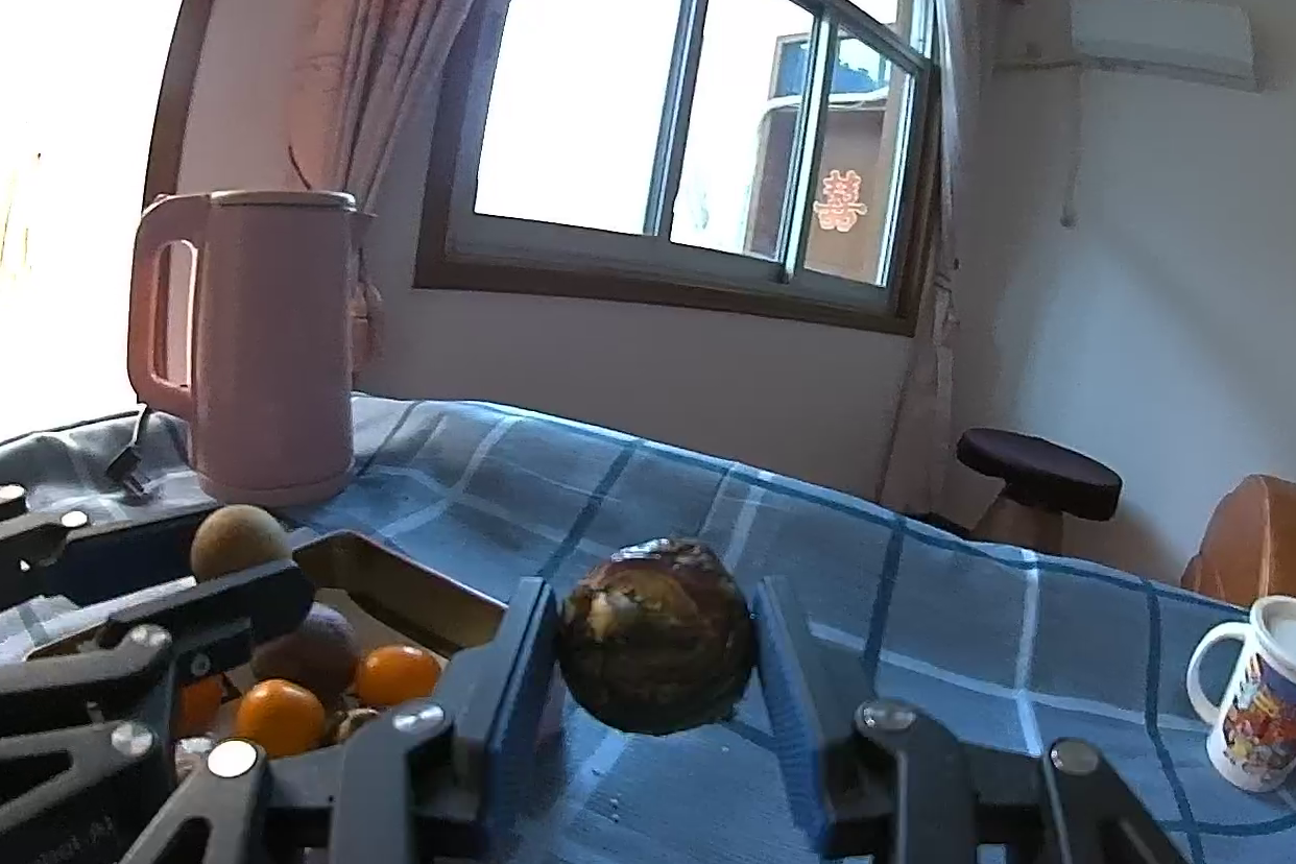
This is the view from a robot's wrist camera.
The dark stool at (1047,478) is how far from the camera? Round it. 171cm
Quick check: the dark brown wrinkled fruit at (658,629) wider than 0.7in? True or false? true
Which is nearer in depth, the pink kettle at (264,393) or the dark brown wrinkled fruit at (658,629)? the dark brown wrinkled fruit
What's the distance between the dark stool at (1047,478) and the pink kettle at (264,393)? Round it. 201cm
